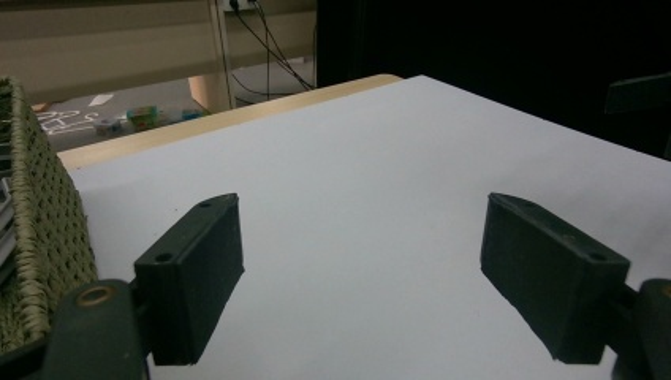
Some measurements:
The spot at [363, 53] — depth? No need to be exact.
Answer:
~146 cm
Depth ordering question: the spot at [597, 330] in front of the spot at [27, 54] relative to the camera? Reply YES or NO.
Answer:
YES
The spot at [40, 171] and the spot at [37, 92]: how much farther off is the second one? No need to be exact.
Answer:
~116 cm
How much is the distance from the spot at [336, 273] to the spot at [27, 54]? No need to be exact.
Answer:
~165 cm
Pick the nearer of the spot at [435, 125] and the spot at [336, 273].
Answer:
the spot at [336, 273]
